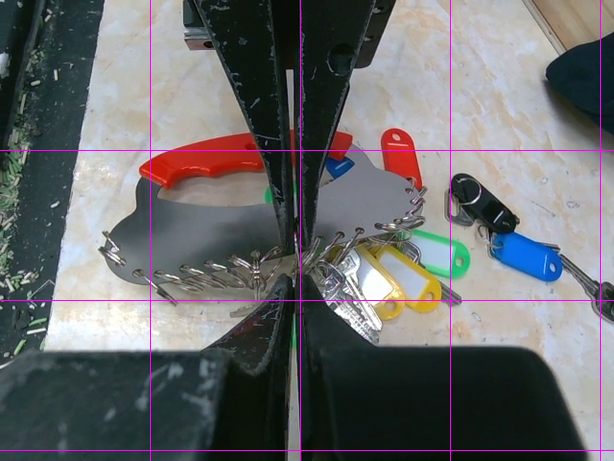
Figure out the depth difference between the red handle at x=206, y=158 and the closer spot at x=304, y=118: 3.1 inches
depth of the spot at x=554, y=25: 11.7 inches
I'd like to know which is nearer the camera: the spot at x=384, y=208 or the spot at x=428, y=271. the spot at x=384, y=208
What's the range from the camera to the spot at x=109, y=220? 7.4 inches
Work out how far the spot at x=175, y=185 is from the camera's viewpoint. 7.8 inches
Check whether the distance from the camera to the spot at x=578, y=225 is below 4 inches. nope
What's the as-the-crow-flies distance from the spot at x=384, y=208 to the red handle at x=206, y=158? 3.8 inches
